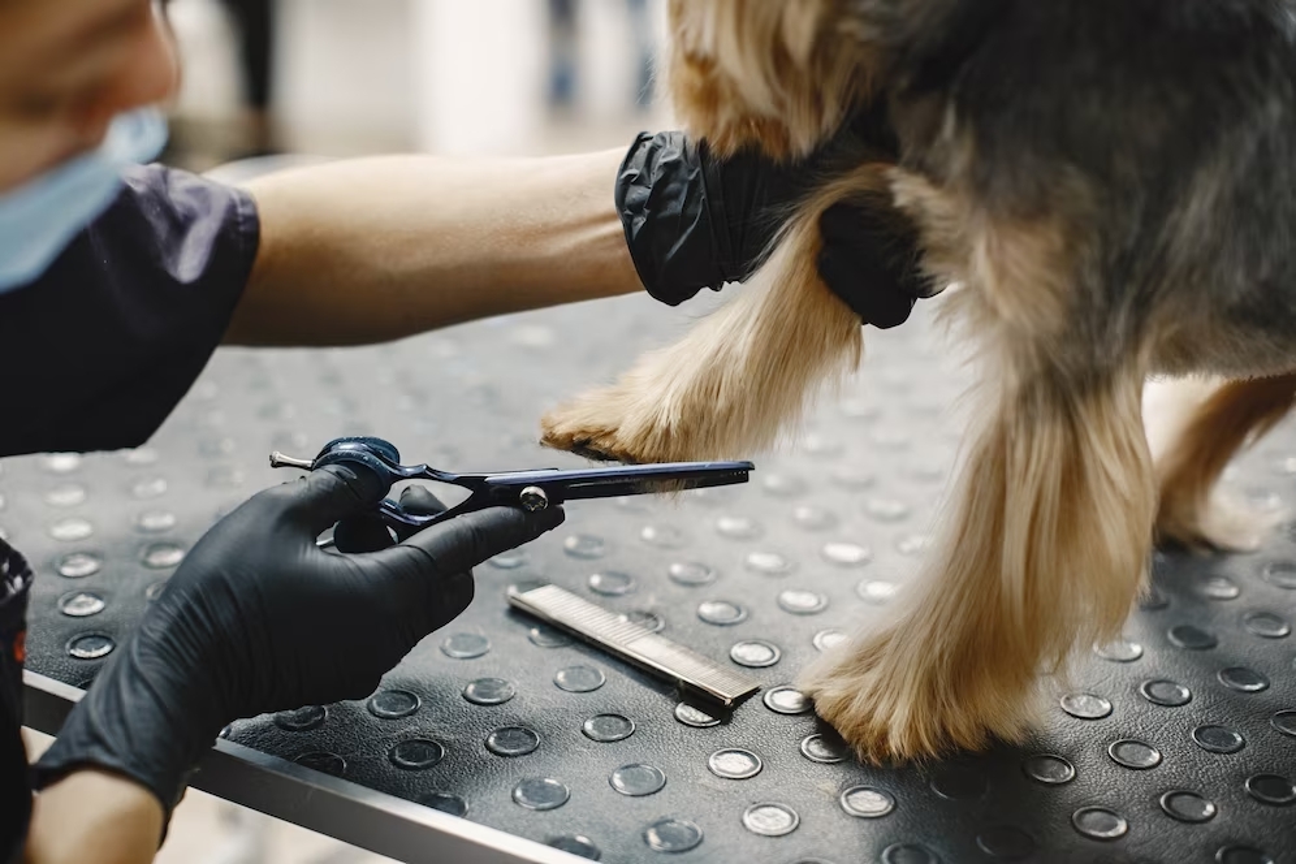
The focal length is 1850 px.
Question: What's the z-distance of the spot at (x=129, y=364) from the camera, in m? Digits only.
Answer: 0.76

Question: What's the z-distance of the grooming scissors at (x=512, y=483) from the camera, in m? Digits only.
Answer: 0.68

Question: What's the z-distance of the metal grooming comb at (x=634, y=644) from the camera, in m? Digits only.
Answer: 0.72

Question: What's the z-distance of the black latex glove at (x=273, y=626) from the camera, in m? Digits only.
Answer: 0.62

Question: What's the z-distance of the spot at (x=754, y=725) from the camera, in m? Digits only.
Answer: 0.67

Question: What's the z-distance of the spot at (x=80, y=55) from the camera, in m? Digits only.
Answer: 0.54

